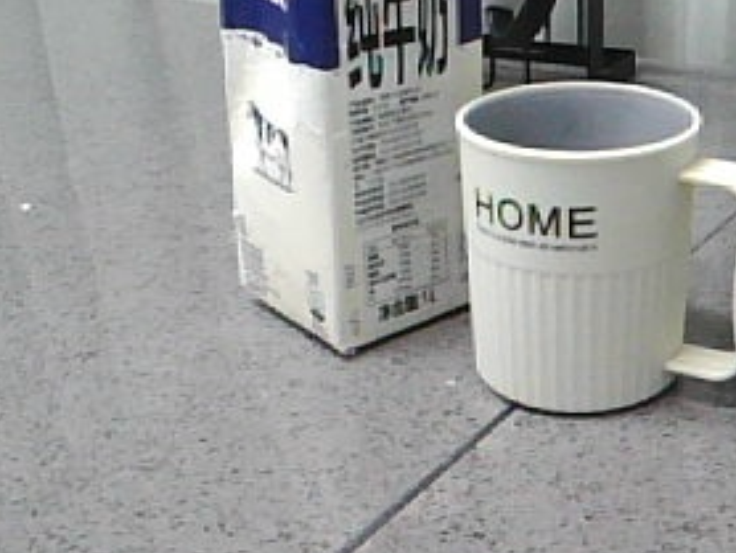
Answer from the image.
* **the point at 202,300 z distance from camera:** 55 cm
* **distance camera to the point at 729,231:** 58 cm
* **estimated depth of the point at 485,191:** 42 cm
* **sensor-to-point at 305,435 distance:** 45 cm
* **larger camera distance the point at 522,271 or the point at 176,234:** the point at 176,234
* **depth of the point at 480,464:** 42 cm
